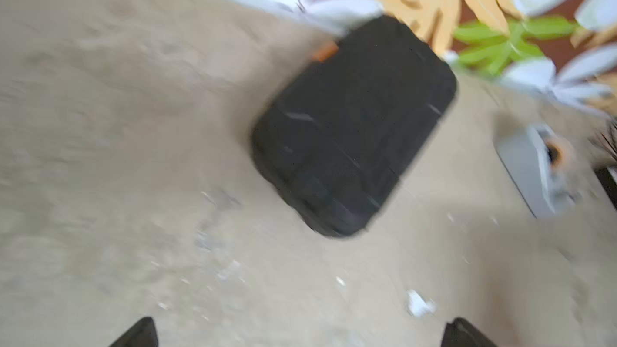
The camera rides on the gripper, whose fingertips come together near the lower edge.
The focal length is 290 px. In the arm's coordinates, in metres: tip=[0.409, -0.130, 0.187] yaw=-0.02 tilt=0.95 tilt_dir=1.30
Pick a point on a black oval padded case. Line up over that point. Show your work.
Black oval padded case: pixel (353, 125)
Going straight down, the gripper lands at: (235, 324)
Offset right in the picture: about 0.084 m
Offset up in the picture: about 0.156 m
Picture right, in the arm's axes = (cos(yaw), sin(yaw)) = (cos(-0.02), sin(-0.02)) = (1.000, -0.020)
Picture up, in the arm's axes = (-sin(yaw), cos(yaw)) = (0.020, 1.000)
Move = offset right * picture right + offset up * picture up = 0.084 * (1.000, -0.020) + 0.156 * (0.020, 1.000) = (0.087, 0.154) m
Target = tip + move = (0.409, -0.130) + (0.087, 0.154) = (0.496, 0.024) m
Distance to move = sqrt(0.087^2 + 0.154^2) = 0.177 m
Lined up already (within 0.02 m)? 0.177 >= 0.02, so no
